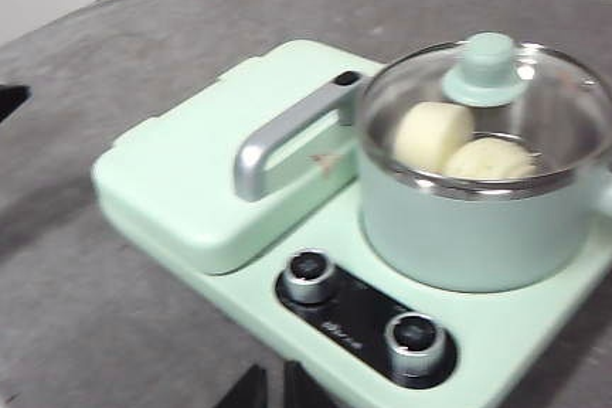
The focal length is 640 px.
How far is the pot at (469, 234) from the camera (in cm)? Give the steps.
True span ≈ 14.9 cm
Edge pixels: (508, 36), (548, 275)
Span in the image = √((548 - 508)² + (275 - 36)²) = 242 px
Distance = focal length × true span / span in the image = 640 × 14.9 / 242 = 39.4 cm
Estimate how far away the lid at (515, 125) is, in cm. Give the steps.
True span ≈ 15.2 cm
Edge pixels: (369, 85), (607, 151)
Span in the image = √((607 - 369)² + (151 - 85)²) = 247 px
Distance = focal length × true span / span in the image = 640 × 15.2 / 247 = 39.4 cm
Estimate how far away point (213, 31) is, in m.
0.852
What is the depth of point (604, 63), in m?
0.670
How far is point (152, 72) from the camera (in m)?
0.796
